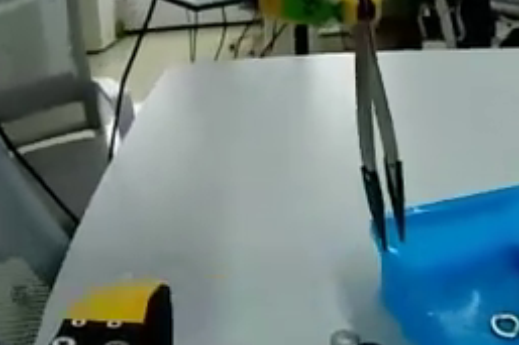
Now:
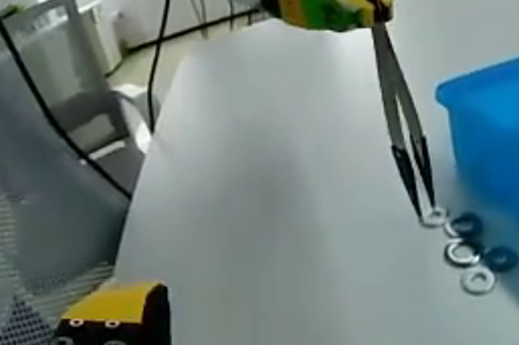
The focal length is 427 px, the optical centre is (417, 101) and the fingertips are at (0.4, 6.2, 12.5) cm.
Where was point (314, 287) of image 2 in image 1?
out of view
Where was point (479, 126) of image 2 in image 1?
[410, 261]
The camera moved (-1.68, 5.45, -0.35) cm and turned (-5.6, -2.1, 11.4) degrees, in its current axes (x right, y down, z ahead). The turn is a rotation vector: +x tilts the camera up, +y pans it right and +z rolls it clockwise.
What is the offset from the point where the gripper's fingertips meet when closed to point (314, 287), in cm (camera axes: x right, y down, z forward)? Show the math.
In image 1: out of view, so can't triangulate
Estimated depth ≈ 19.2 cm
Right of the camera ≈ -5.1 cm
Down from the camera ≈ 9.2 cm
Offset = (right, down, depth) - fingertips = (-5.1, 9.2, 19.2) - (0.4, 6.2, 12.5) = (-5.5, 3.0, 6.7) cm
If I closed now, would that point be between the fingertips? no
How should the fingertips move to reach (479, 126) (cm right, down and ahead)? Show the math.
In image 1: (410, 261)
Lens distortion: too large to triangulate
Estimated depth ≈ 21.9 cm
Right of the camera = (x - centre x) × depth / focal length = (479 - 417) × 21.9 / 427 = 3.2 cm
Down from the camera = (y - centre y) × depth / focal length = (126 - 101) × 21.9 / 427 = 1.3 cm
Offset = (right, down, depth) - fingertips = (3.2, 1.3, 21.9) - (0.4, 6.2, 12.5) = (2.8, -4.9, 9.4) cm
If I closed now, would that point be between the fingertips? no
